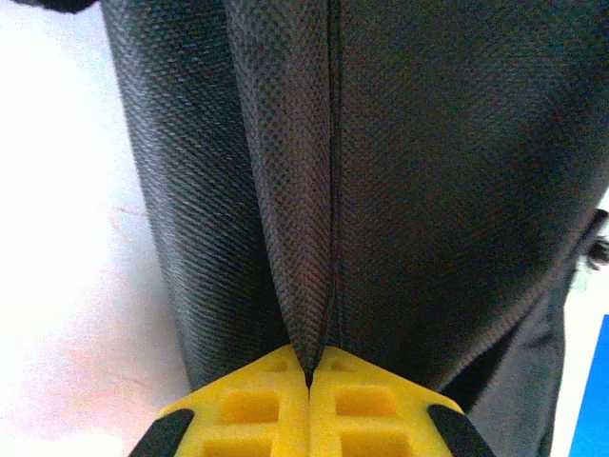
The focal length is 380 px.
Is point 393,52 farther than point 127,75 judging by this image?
Yes

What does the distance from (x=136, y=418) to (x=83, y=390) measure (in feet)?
0.07

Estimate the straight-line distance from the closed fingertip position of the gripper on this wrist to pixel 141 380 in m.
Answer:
0.05

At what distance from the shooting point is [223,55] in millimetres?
74

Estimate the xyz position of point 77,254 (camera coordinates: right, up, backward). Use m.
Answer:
(-0.054, -0.007, -0.087)

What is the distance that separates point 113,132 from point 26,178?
0.02 metres

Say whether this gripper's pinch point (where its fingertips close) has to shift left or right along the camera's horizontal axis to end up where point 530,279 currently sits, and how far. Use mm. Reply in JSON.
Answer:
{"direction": "right", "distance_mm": 75}

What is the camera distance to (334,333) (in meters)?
0.11

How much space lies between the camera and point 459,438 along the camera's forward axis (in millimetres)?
55

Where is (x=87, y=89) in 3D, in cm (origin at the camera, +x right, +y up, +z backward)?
(-4.8, 3.0, -8.2)

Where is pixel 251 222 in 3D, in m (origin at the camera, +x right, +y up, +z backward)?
(-0.012, 0.001, -0.085)

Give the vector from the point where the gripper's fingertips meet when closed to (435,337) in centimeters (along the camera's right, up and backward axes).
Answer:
(4.3, -0.3, -3.4)

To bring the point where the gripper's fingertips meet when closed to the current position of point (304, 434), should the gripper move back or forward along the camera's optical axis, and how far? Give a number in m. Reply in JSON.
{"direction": "back", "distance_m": 0.036}

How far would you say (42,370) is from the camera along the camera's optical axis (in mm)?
86

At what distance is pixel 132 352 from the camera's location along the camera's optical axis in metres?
0.10

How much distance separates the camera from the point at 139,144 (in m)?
0.08

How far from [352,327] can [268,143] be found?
6.5 centimetres

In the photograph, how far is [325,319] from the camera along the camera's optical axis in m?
0.09

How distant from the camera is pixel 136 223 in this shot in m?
0.10

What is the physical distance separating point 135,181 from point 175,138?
0.086 feet

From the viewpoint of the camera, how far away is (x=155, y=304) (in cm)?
10.6

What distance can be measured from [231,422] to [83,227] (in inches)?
2.21

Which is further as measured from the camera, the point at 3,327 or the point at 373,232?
the point at 373,232
